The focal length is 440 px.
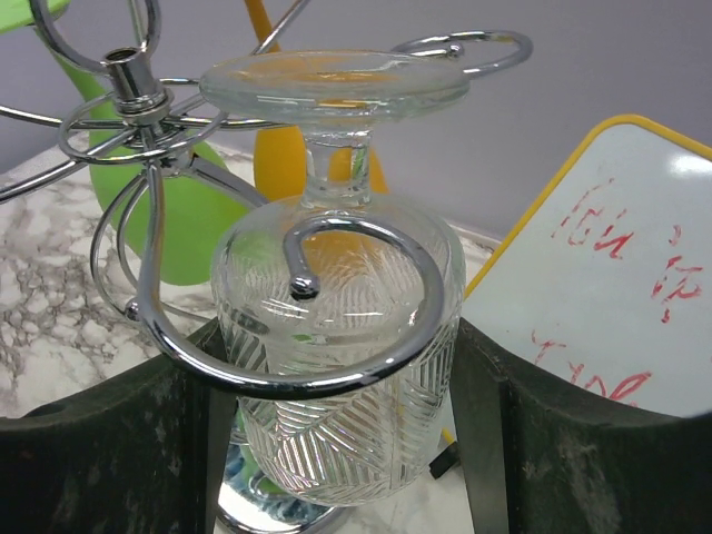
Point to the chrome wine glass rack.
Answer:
(145, 189)

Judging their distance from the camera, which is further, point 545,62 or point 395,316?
point 545,62

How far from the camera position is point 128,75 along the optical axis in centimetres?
12.8

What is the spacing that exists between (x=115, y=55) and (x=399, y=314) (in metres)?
0.116

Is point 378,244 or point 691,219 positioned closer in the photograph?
point 378,244

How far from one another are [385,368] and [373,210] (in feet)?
0.125

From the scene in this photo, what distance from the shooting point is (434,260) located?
0.105 m

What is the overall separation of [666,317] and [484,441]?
0.761 ft

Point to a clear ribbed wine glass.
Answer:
(334, 289)

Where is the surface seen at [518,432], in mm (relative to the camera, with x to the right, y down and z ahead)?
(30, 30, 81)

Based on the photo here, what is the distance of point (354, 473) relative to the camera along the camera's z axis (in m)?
0.118

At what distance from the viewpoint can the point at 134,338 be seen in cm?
46.6

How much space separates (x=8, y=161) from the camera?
713 millimetres

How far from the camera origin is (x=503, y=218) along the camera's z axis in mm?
550

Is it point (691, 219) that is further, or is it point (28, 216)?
point (28, 216)

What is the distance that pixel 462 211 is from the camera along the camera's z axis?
57.6cm

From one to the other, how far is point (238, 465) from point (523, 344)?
0.815 ft

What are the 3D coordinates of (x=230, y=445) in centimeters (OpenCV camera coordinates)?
(-10.9, 14.8, 36.6)

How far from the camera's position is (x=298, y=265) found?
9.9 cm
